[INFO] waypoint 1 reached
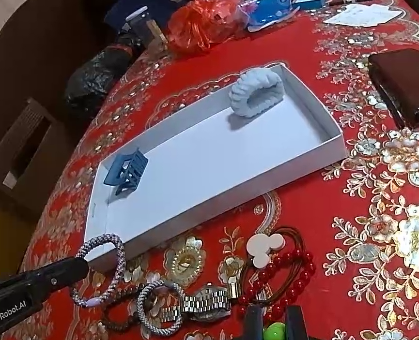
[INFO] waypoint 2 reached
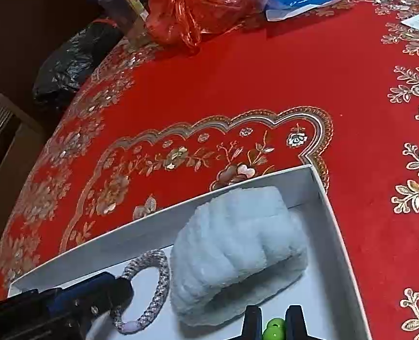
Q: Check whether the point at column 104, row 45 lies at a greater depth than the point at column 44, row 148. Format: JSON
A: {"answer": true}
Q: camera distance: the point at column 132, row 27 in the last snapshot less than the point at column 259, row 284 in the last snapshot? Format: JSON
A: {"answer": false}
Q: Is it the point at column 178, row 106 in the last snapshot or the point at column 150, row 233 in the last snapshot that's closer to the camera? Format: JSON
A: {"answer": "point at column 150, row 233 in the last snapshot"}
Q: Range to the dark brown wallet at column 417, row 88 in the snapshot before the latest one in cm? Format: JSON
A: {"answer_cm": 29.1}
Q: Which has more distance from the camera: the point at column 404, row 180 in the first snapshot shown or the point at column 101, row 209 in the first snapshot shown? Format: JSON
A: {"answer": "point at column 101, row 209 in the first snapshot shown"}
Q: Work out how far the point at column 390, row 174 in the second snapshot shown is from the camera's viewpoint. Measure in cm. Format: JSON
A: {"answer_cm": 16.8}
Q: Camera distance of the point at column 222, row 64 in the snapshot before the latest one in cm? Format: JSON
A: {"answer_cm": 61.6}
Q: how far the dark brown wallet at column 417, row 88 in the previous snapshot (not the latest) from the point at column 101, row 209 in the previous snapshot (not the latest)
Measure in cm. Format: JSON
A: {"answer_cm": 46.5}
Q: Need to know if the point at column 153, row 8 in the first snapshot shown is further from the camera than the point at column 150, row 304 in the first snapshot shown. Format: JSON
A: {"answer": true}
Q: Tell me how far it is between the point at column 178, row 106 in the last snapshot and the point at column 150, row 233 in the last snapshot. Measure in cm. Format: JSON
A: {"answer_cm": 18.2}
